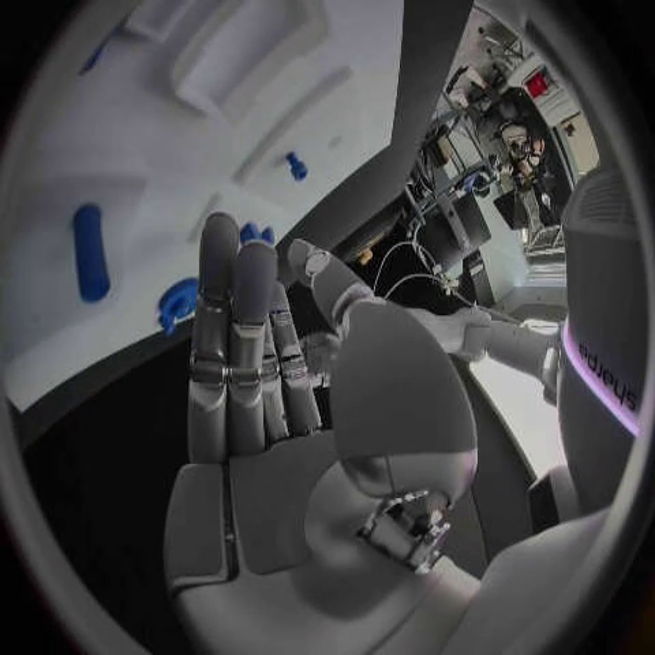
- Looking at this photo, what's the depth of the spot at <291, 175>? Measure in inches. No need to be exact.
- The spot at <291, 175> is at a depth of 7 inches.
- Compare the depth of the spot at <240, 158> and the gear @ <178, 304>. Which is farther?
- Between the spot at <240, 158> and the gear @ <178, 304>, the more distant from the lens is the gear @ <178, 304>.
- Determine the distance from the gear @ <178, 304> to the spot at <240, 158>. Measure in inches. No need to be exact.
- The actual distance between the gear @ <178, 304> and the spot at <240, 158> is close to 7 inches.
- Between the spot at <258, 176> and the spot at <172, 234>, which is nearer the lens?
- In this photo, of the spot at <172, 234> and the spot at <258, 176>, the one closer to the camera is the spot at <172, 234>.
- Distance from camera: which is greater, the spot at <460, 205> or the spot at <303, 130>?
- Of the spot at <460, 205> and the spot at <303, 130>, the one with the larger depth is the spot at <460, 205>.
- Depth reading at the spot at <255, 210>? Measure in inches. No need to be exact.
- From the lens, the spot at <255, 210> is about 7 inches away.
